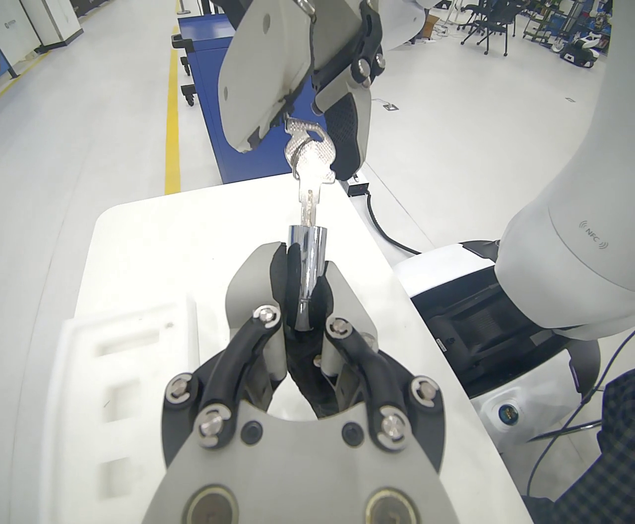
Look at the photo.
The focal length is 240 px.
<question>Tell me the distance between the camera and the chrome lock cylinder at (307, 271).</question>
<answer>11.0 cm</answer>
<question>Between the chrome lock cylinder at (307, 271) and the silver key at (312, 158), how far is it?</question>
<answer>5.7 cm</answer>
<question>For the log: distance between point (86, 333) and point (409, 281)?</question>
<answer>79.0 cm</answer>
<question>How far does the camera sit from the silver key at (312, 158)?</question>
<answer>11.9 cm</answer>
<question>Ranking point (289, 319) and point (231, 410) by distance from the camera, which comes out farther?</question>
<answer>Point (289, 319)</answer>
